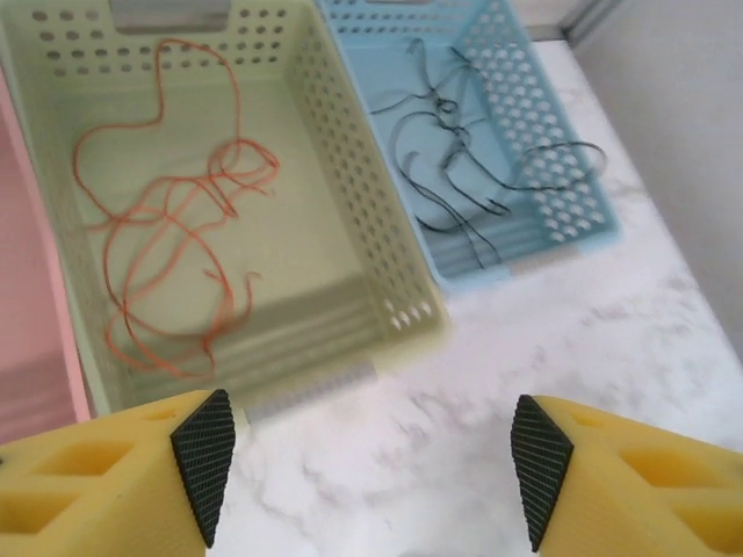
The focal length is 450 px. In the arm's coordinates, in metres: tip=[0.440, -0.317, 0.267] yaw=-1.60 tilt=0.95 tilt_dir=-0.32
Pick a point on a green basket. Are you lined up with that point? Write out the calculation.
Green basket: pixel (347, 196)
Going straight down, the gripper lands at: (241, 443)
Error right in the picture: about 0.059 m
Error up in the picture: about 0.194 m
Picture right, in the arm's axes = (cos(yaw), sin(yaw)) = (cos(-1.60), sin(-1.60)) = (-0.029, -1.000)
Picture up, in the arm's axes = (-sin(yaw), cos(yaw)) = (1.000, -0.029)
Move = error right * picture right + error up * picture up = 0.059 * (-0.029, -1.000) + 0.194 * (1.000, -0.029) = (0.192, -0.065) m
Goal = tip + move = (0.440, -0.317) + (0.192, -0.065) = (0.632, -0.382) m
Distance to move = sqrt(0.192^2 + (-0.065)^2) = 0.203 m
Lined up (within 0.02 m)? 0.203 >= 0.02, so no
